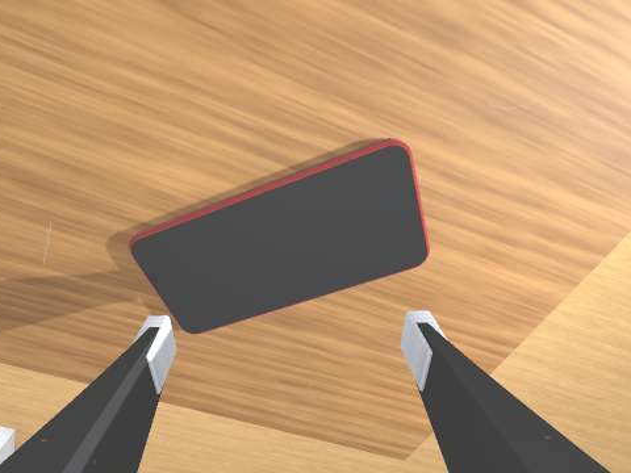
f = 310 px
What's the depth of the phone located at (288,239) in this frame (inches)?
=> Approx. 6.4 inches.
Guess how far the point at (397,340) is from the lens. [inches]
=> Approx. 8.4 inches.
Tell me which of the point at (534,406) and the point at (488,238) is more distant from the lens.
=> The point at (534,406).
